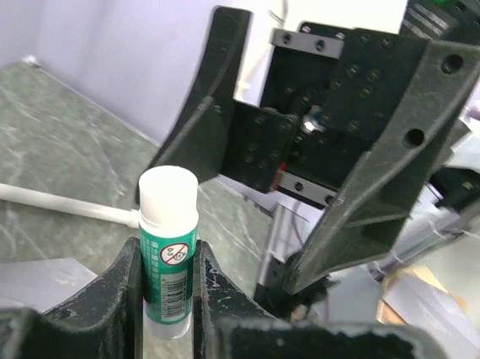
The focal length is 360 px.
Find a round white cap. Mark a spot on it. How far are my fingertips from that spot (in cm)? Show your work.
Where the fingertips would meet: at (173, 246), depth ≈ 14.9 cm
Round white cap: at (168, 187), depth ≈ 10.8 cm
Forward = object depth − fingertip depth = 10.8 − 14.9 = -4.1 cm
Right of the fingertips ≈ 0.0 cm
Down from the fingertips ≈ -2.2 cm
Straight-line distance = √(forward² + right² + down²) = √((-4.1)² + 0.0² + (-2.2)²) = 4.7 cm
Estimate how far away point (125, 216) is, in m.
0.649
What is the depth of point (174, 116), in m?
0.868
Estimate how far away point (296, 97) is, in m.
0.217
